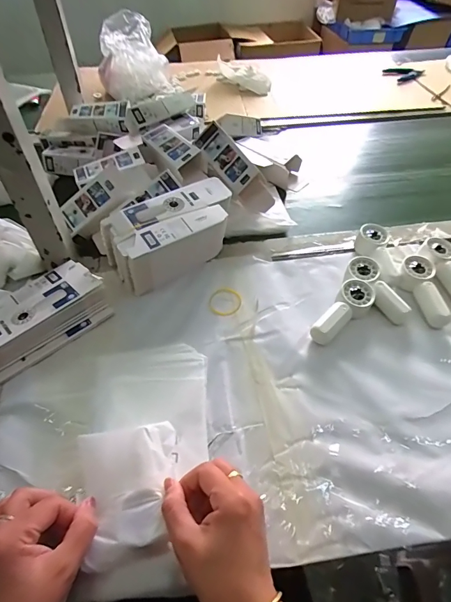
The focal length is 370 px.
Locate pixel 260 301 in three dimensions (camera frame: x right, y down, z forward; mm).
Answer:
(51, 1, 538)

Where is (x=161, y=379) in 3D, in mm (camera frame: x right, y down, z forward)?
(-79, 97, 459)

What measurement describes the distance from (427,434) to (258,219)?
41.4 centimetres

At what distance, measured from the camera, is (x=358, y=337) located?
0.50 m

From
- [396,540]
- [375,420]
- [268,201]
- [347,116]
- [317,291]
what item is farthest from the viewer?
[347,116]

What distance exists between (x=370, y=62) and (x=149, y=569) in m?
1.42

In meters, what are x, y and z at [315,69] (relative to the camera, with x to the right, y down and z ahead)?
(0.284, -0.728, 1.171)

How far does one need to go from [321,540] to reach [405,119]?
0.99 metres

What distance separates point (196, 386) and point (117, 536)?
0.17 meters

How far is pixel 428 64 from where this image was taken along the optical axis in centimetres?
116.2

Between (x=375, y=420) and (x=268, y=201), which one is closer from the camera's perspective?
(x=375, y=420)

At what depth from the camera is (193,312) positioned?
0.53 m

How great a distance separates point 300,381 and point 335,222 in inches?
14.68

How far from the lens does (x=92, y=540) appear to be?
0.33 metres

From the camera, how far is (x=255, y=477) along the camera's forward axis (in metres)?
0.39

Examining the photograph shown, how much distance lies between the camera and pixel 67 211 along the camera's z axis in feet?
1.99

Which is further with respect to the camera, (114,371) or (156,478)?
(114,371)

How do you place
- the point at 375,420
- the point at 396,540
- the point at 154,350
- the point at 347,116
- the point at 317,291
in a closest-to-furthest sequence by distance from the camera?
the point at 396,540 → the point at 375,420 → the point at 154,350 → the point at 317,291 → the point at 347,116

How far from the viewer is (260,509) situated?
324mm

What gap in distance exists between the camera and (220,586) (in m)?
0.28

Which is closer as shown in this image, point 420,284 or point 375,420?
point 375,420

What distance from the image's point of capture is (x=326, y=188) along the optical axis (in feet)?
2.66

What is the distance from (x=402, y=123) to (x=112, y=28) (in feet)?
2.70
